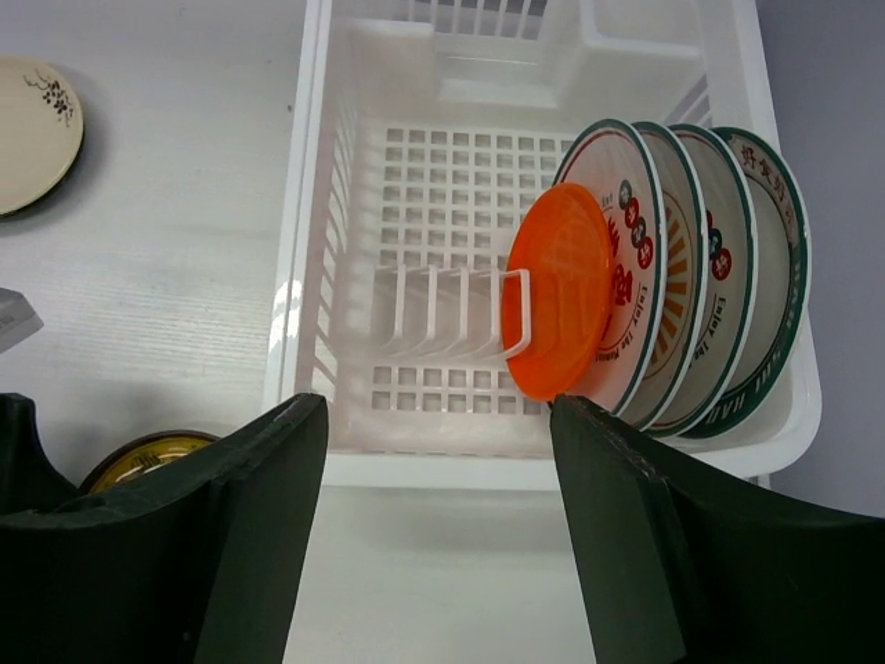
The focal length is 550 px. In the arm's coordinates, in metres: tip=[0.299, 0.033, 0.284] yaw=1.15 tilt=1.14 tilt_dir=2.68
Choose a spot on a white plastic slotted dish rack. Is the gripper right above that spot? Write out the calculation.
White plastic slotted dish rack: at (440, 111)
Where the gripper would land: (412, 459)
Gap right in the picture ≈ 0.021 m
Gap up in the picture ≈ 0.296 m
Picture right, in the arm's axes = (cos(yaw), sin(yaw)) = (cos(1.15), sin(1.15)) = (0.408, 0.913)
Picture up, in the arm's axes = (-sin(yaw), cos(yaw)) = (-0.913, 0.408)
Move = gap right × picture right + gap up × picture up = 0.021 × (0.408, 0.913) + 0.296 × (-0.913, 0.408) = (-0.262, 0.140) m
New position = tip + move = (0.299, 0.033) + (-0.262, 0.140) = (0.037, 0.173) m
Distance to move = √((-0.262)² + 0.140²) = 0.297 m
Lined up (within 0.02 m)? 0.297 ≥ 0.02, so no
